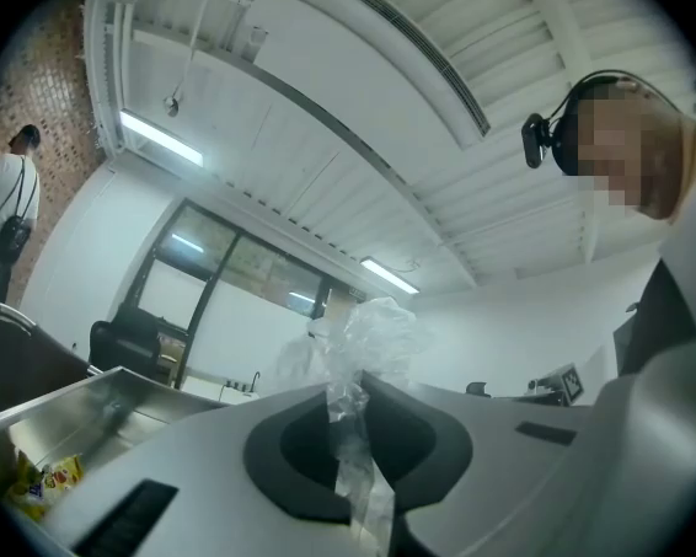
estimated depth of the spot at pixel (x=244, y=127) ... 54 in
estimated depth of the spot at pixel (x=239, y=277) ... 95 in
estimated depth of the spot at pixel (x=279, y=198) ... 88 in
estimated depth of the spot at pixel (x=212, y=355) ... 77 in
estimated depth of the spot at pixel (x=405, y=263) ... 116 in
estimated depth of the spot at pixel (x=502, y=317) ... 94 in
